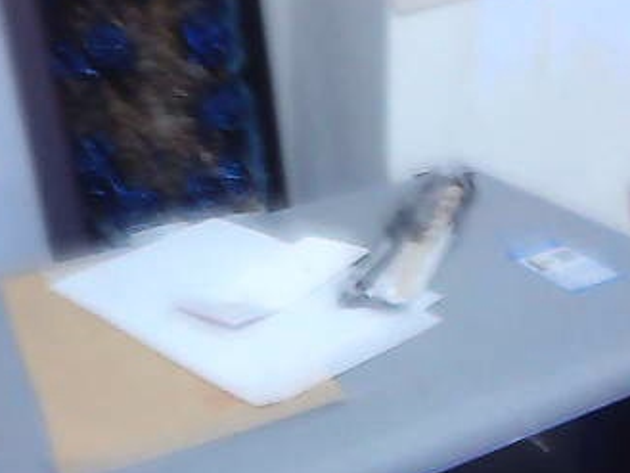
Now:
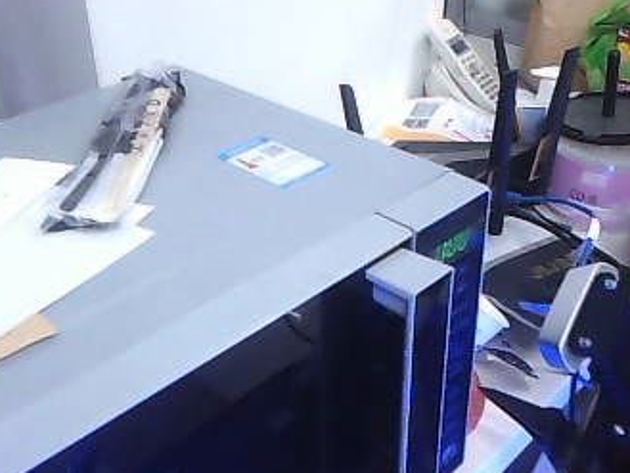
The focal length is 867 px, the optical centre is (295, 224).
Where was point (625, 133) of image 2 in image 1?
out of view
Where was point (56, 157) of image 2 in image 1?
[353, 240]
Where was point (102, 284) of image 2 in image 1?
[390, 361]
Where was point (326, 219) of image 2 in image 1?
[620, 330]
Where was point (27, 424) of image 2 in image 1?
out of view
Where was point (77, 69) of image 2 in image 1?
[371, 165]
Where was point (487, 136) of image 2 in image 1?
out of view
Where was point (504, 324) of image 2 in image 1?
out of view
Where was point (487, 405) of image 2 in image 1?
out of view
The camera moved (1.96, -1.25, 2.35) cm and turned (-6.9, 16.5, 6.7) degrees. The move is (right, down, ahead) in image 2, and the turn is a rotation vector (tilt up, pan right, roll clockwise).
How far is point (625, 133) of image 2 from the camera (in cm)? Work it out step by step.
Same point in image 1: out of view, so can't triangulate
Depth ≈ 99.5 cm
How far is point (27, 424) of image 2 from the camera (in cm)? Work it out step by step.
Same point in image 1: out of view, so can't triangulate
Depth ≈ 36.7 cm
